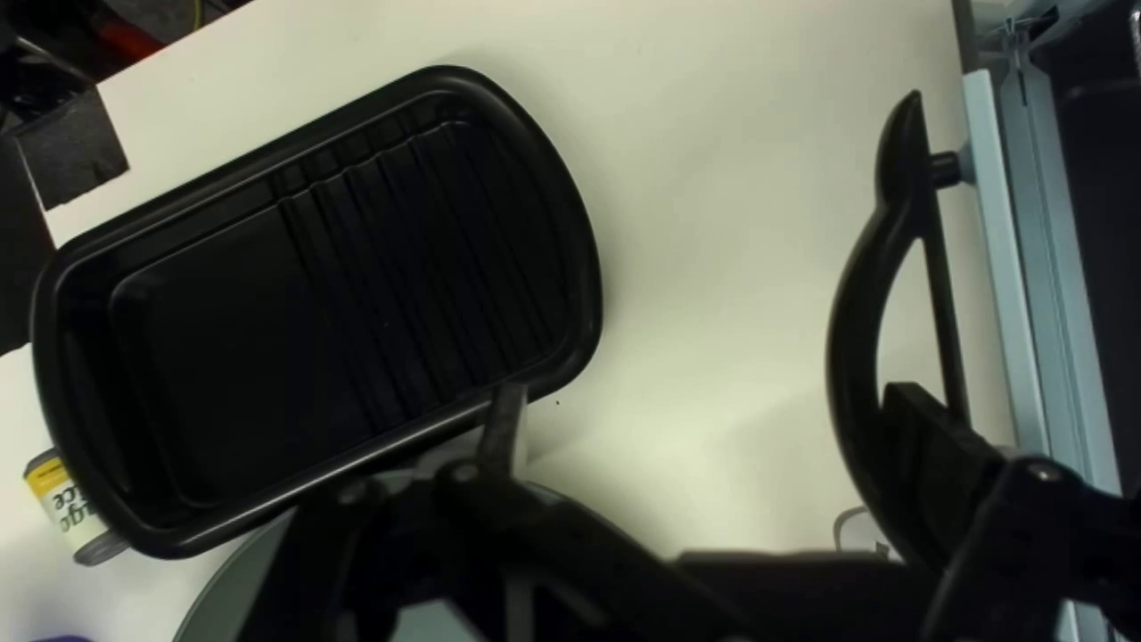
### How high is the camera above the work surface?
30.5 cm

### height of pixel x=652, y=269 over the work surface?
0.0 cm

